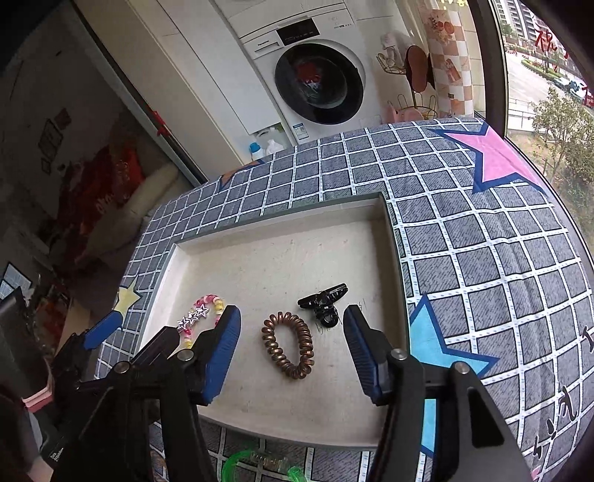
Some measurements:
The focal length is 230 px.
<question>how far away is point (404, 210) from the camera in this shot
Tell me briefly.</question>
<answer>From where the picture was taken, point (404, 210) is about 22 centimetres away.</answer>
<question>Of the two, point (460, 241) and point (108, 221), which is closest to the camera? Tell me briefly.</question>
<answer>In the depth comparison of point (460, 241) and point (108, 221), the closer one is point (460, 241).</answer>
<question>Check whether the distance from the camera to point (452, 267) exceeds 9.7 centimetres. (yes/no)</question>
<answer>yes</answer>
<question>Quick one: point (160, 96) or point (318, 195), which is farther out from the camera? Tell me briefly.</question>
<answer>Of point (318, 195) and point (160, 96), the one farther from the camera is point (160, 96).</answer>
